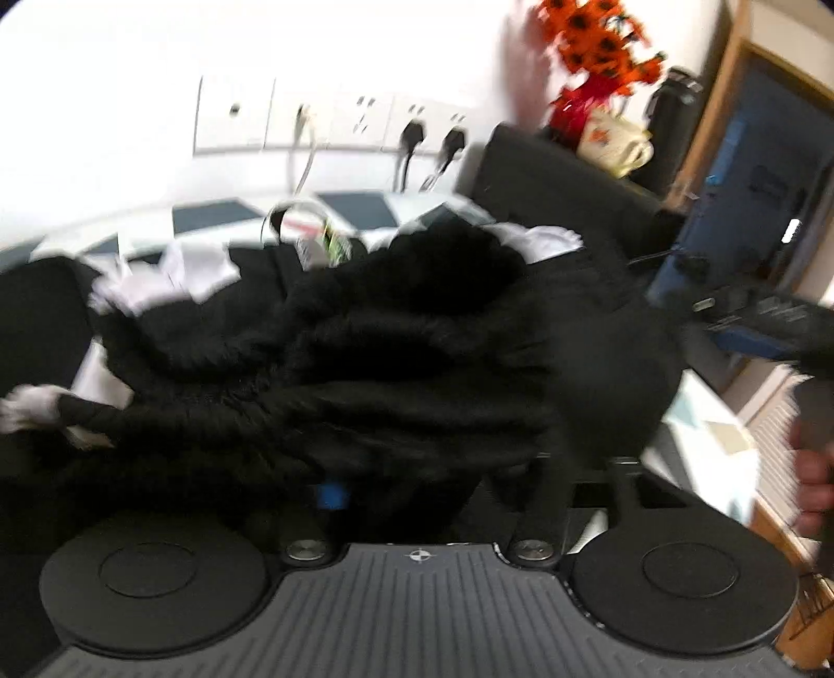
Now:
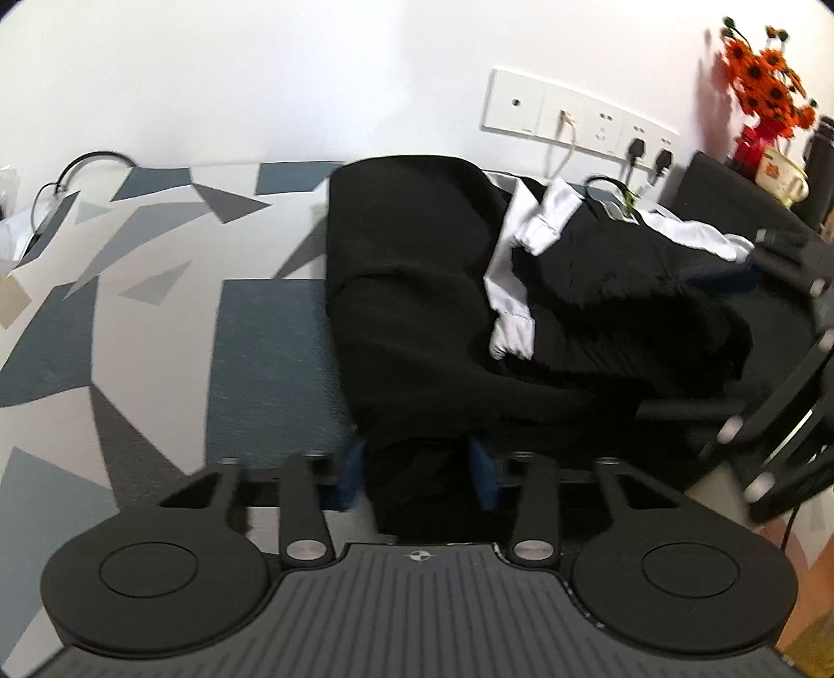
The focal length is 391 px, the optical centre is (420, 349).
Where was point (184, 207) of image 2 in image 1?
out of view
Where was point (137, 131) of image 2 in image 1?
out of view
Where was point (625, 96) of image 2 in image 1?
[395, 71]
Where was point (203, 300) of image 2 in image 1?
out of view
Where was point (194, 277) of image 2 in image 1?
out of view
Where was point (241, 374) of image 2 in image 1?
out of view
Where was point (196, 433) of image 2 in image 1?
out of view
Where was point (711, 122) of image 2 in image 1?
[522, 88]
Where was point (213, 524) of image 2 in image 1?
on the gripper
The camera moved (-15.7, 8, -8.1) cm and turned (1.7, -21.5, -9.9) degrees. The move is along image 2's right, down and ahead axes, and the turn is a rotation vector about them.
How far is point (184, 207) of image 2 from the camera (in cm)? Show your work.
Match in image 1: out of view, so can't triangulate
Estimated depth ≈ 32.0 cm
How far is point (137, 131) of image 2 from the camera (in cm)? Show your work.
Match in image 1: out of view, so can't triangulate
Estimated depth ≈ 34.4 cm
